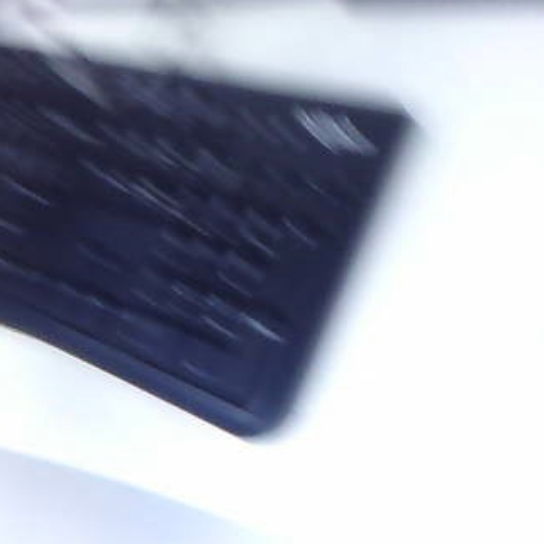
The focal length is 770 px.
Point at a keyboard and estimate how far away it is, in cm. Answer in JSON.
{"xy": [156, 222], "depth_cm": 33.8}
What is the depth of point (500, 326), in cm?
27.4
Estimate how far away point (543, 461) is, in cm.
25.3
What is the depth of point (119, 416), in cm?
34.2
